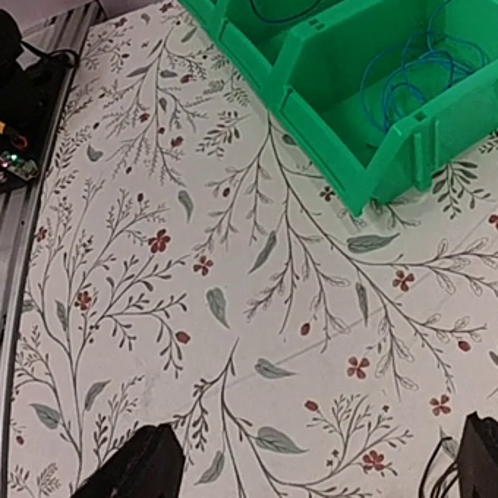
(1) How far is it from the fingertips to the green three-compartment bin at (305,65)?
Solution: 12 inches.
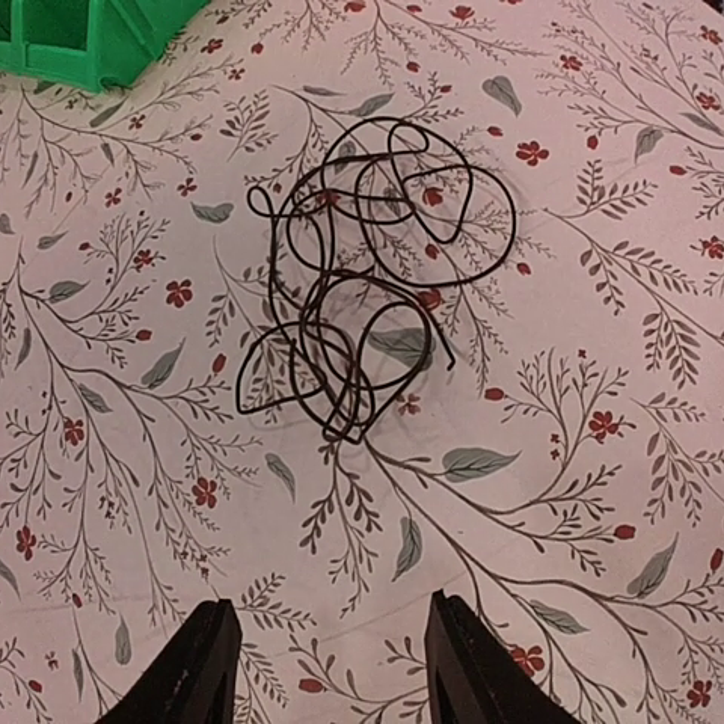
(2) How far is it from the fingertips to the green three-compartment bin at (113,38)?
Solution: 14 inches.
